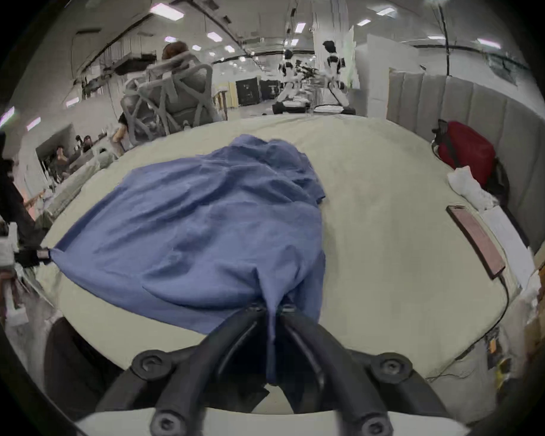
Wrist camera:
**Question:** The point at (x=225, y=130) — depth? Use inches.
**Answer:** roughly 27.4 in

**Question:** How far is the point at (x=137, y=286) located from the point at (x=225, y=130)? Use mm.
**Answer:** roughly 741 mm

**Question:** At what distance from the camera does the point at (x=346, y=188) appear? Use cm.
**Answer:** roughly 27.0 cm

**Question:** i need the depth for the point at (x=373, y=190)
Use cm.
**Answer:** roughly 26.2 cm

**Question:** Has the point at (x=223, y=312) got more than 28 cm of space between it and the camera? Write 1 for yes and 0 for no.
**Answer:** 0

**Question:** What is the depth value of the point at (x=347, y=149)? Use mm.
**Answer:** roughly 403 mm

